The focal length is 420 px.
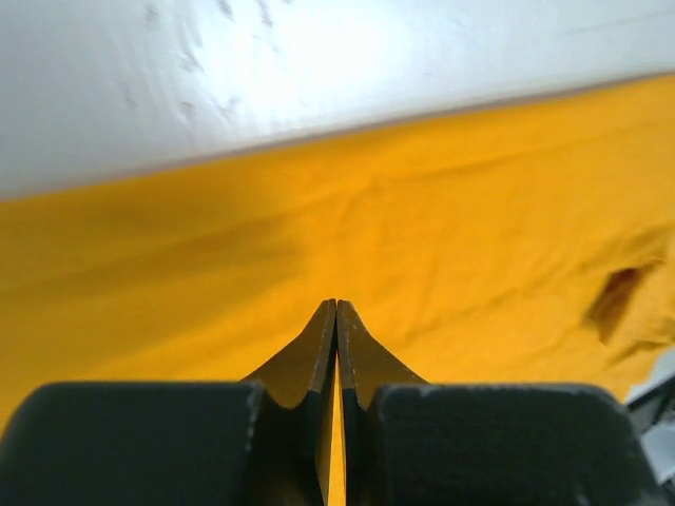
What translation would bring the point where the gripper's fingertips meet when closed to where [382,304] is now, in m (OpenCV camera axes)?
(0.024, 0.002, 0.043)

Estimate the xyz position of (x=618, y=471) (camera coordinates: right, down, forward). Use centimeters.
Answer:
(2.0, 1.5, 2.9)

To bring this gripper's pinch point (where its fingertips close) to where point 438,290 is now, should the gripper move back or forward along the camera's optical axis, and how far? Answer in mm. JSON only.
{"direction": "forward", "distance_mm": 58}

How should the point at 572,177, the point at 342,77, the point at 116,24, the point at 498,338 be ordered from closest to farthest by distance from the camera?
the point at 116,24
the point at 342,77
the point at 572,177
the point at 498,338

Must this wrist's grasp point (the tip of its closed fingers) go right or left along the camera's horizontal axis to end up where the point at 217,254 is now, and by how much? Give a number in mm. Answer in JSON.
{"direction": "left", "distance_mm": 39}

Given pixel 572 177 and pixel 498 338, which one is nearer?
pixel 572 177

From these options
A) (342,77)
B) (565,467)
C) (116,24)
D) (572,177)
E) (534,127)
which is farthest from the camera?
(572,177)

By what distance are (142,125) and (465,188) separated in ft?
0.422

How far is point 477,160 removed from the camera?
17.5cm

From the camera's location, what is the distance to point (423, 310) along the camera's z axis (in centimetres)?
21.0

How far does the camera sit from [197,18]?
10.9 cm

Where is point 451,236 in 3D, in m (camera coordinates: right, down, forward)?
(0.055, -0.012, 0.193)

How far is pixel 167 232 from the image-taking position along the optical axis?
133 millimetres

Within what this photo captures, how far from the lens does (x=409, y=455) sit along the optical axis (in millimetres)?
30

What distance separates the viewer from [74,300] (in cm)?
13.1

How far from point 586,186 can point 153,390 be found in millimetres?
246

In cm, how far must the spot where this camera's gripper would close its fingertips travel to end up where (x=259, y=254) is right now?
3.2

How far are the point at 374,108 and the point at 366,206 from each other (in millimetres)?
36

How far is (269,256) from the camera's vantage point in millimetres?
154

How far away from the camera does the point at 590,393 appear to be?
1.31 inches

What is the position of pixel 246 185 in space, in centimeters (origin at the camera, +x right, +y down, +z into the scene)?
(-2.9, -2.5, 13.6)

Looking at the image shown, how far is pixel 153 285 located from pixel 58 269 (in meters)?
0.027

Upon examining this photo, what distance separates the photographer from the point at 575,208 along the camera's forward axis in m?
0.227

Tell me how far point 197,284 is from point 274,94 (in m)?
0.069

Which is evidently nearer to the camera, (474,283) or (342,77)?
(342,77)

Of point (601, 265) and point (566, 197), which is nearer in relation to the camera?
point (566, 197)
